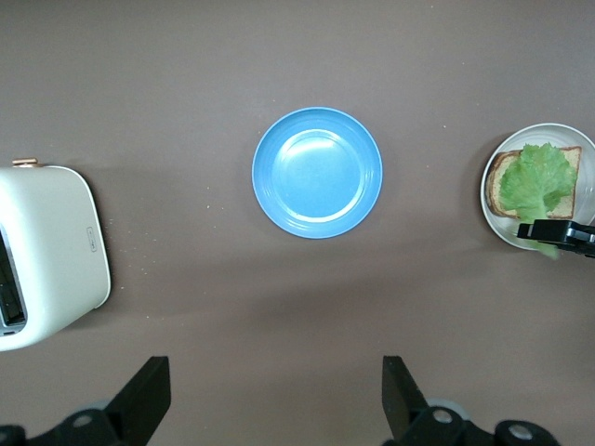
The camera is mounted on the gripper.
- the spot at pixel (263, 400) depth (centimetres): 62.8
- which nearer the spot at pixel (152, 318) vs the spot at pixel (165, 389): spot at pixel (165, 389)
- the spot at pixel (321, 244) camera distance (centimetres): 58.9
- est. distance the spot at pixel (420, 87) to the spot at pixel (164, 121) (centimetres): 40.0
- depth reading for the spot at pixel (535, 312) (centimetres): 61.4
